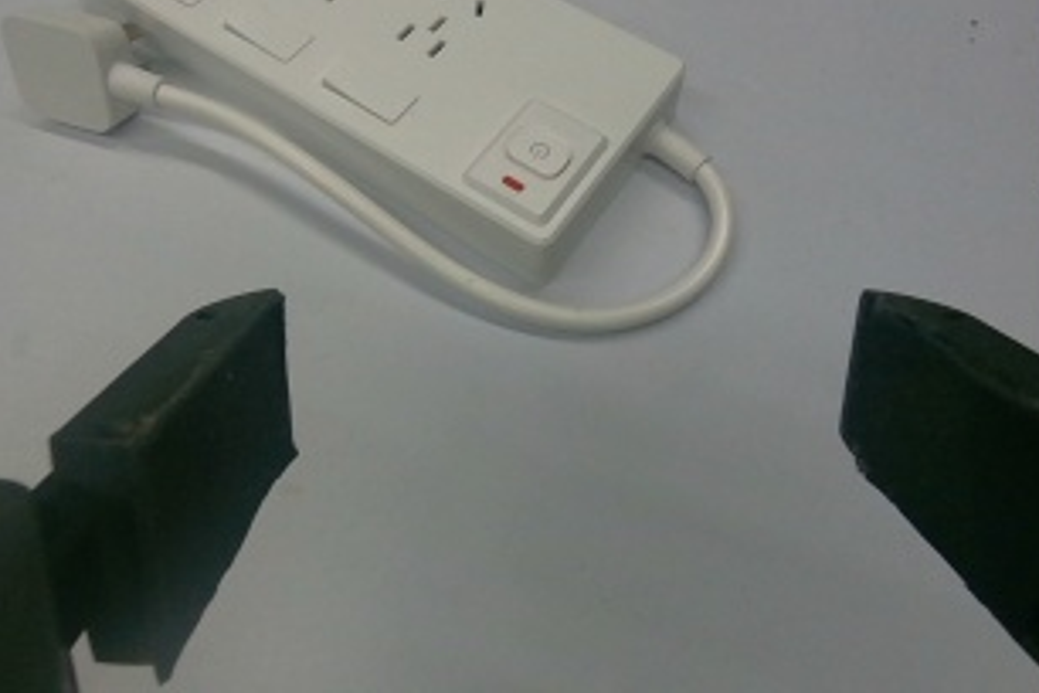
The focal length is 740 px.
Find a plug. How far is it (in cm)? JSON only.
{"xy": [66, 45], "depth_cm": 23.1}
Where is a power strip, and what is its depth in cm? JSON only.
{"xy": [477, 100], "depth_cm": 23.0}
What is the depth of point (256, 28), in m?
0.244
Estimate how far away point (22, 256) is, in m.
0.232
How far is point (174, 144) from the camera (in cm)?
25.3
